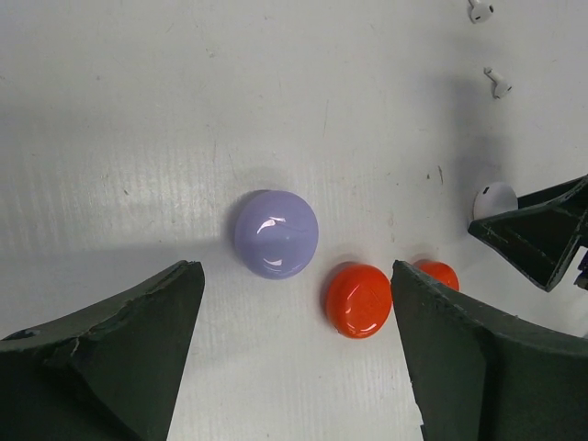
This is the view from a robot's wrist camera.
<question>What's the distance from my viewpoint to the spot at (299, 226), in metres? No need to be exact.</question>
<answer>0.20 m</answer>
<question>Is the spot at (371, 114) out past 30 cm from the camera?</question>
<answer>no</answer>
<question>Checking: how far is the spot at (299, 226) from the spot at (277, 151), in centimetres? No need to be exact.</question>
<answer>5 cm</answer>
